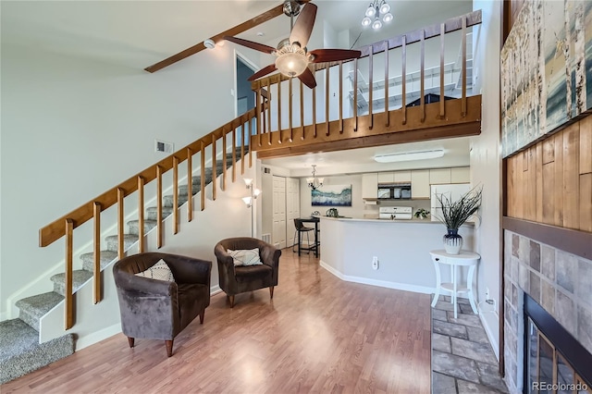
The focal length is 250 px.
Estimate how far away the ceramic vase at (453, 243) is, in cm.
289.5
